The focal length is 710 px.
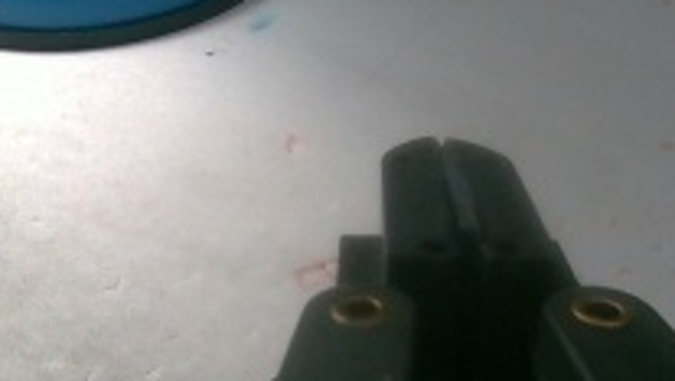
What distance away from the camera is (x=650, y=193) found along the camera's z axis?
0.570 feet

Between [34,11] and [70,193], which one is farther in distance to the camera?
[34,11]

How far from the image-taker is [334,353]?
2.66 inches

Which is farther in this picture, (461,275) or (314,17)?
(314,17)

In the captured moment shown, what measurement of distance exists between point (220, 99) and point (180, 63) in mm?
23

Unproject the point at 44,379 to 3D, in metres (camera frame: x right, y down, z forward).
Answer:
(-0.057, 0.037, 0.142)

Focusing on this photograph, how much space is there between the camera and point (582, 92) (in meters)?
0.204

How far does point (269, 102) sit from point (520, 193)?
0.121 meters

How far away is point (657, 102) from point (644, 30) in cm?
3.9

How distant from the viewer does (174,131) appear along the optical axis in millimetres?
195

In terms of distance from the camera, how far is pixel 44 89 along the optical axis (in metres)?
0.210

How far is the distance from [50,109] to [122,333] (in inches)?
3.30

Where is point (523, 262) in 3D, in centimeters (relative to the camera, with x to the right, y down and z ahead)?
(2.1, 0.8, 7.8)

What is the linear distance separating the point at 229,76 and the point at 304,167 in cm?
4.7

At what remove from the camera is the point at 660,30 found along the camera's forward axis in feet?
0.743

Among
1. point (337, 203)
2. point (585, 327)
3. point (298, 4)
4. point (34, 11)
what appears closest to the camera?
point (585, 327)

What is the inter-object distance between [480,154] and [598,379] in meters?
0.051

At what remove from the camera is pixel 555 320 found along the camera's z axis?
0.230ft

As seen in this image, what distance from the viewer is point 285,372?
65mm

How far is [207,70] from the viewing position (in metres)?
0.215

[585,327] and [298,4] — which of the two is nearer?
[585,327]

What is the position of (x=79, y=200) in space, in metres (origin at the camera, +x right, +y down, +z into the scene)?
(-0.063, 0.002, 0.178)

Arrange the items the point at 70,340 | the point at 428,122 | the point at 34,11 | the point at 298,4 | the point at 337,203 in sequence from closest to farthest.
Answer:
the point at 70,340
the point at 337,203
the point at 428,122
the point at 34,11
the point at 298,4
